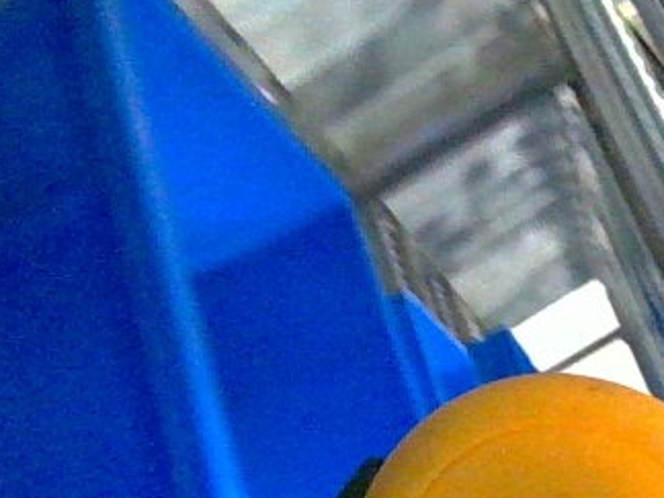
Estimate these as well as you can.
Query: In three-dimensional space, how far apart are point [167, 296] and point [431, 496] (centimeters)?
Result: Somewhere around 27.0 centimeters.
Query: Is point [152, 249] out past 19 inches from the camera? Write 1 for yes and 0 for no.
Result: 0
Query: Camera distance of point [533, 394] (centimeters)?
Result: 7.3 centimeters or so.
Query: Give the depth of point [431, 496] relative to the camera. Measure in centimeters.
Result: I'd estimate 7.2 centimeters.
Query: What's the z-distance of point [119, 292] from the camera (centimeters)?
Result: Estimated at 34.4 centimeters.
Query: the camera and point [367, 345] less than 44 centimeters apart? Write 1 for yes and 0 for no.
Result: 0
